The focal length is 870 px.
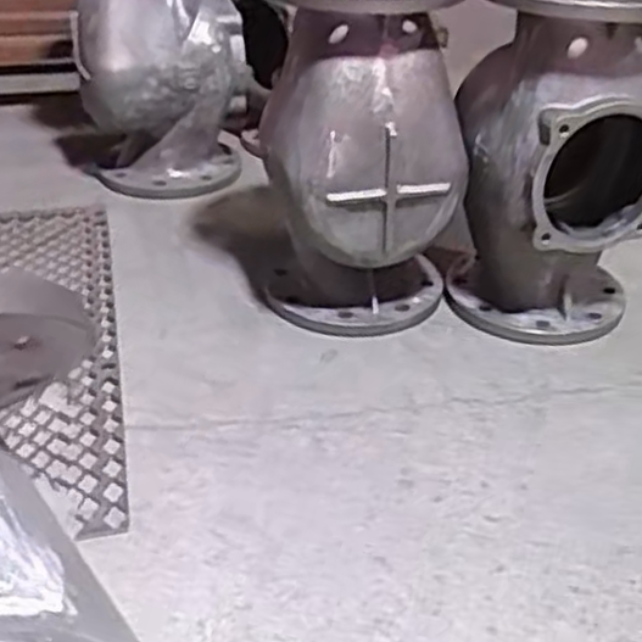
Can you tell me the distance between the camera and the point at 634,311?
3.281 ft

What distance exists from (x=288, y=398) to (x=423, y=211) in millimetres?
237

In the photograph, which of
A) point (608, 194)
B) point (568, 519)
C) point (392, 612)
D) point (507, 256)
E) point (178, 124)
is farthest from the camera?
point (178, 124)

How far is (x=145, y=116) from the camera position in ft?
4.041

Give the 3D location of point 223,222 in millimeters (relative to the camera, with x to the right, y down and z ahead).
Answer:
(-135, -137, 1227)

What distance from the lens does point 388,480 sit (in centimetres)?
77.3

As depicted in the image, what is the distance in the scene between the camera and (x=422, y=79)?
0.840 metres

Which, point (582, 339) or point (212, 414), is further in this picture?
point (582, 339)

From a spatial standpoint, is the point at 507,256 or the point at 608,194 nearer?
the point at 507,256

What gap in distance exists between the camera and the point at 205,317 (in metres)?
1.025

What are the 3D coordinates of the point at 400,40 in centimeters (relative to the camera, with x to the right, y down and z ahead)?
(7.6, -26.7, 83.7)

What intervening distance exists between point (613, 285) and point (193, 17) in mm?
653

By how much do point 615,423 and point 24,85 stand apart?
1276 mm

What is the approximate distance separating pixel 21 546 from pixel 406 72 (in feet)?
2.128

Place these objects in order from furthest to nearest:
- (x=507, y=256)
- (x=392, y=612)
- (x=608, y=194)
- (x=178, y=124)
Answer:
1. (x=178, y=124)
2. (x=608, y=194)
3. (x=507, y=256)
4. (x=392, y=612)

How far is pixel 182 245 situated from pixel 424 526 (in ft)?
1.991

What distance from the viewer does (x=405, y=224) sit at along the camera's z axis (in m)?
0.898

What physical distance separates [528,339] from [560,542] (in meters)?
0.304

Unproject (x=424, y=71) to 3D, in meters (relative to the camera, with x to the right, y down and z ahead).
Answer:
(0.100, -0.239, 0.837)

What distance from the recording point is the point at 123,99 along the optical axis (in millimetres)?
1219

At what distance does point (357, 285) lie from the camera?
102.7 centimetres

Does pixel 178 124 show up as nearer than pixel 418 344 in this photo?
No

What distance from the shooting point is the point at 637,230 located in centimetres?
89.2
